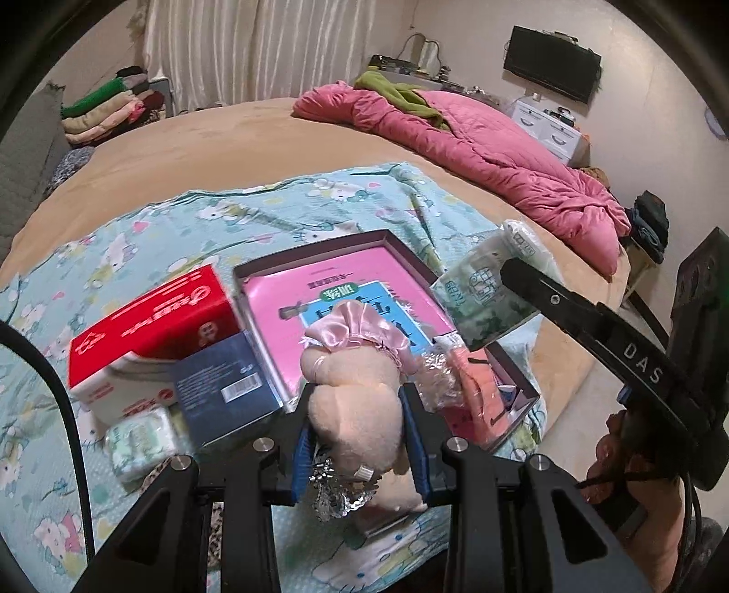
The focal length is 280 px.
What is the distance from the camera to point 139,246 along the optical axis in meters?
0.348

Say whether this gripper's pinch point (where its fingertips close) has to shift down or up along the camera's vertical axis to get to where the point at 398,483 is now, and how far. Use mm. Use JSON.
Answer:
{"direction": "down", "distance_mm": 68}

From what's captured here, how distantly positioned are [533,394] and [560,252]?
0.450 m

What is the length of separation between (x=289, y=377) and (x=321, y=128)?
0.916m

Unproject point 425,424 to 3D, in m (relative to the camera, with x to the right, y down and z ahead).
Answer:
(0.022, 0.036, 0.089)

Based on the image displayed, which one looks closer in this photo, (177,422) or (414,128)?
(177,422)

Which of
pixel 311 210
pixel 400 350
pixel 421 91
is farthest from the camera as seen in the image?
pixel 421 91

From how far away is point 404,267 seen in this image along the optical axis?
0.381m

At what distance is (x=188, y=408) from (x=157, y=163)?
2.559 ft

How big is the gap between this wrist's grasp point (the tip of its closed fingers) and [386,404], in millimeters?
31

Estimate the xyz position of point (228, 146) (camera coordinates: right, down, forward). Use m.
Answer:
(-0.387, -0.502, 0.636)

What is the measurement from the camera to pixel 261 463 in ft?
0.228

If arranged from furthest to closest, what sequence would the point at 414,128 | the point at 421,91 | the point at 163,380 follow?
the point at 421,91
the point at 414,128
the point at 163,380

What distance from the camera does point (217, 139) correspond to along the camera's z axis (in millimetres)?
682

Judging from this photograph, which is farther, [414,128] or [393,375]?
[414,128]

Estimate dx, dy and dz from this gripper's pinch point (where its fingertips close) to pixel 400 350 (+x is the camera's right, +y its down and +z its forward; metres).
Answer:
(0.019, -0.019, 0.007)

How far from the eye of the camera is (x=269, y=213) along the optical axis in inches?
16.53

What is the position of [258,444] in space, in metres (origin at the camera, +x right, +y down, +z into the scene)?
(-0.032, 0.039, 0.077)

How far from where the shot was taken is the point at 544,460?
0.063 metres

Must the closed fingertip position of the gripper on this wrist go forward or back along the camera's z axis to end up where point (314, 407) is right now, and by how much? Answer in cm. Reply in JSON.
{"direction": "back", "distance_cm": 3.8}

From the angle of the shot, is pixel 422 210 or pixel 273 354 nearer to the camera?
pixel 273 354

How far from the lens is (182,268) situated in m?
0.332

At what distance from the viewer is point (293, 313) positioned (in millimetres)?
303

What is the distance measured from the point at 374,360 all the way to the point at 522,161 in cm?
85.6

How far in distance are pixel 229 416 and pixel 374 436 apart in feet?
0.415

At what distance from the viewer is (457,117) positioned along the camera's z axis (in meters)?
0.783

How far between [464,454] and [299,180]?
0.570m
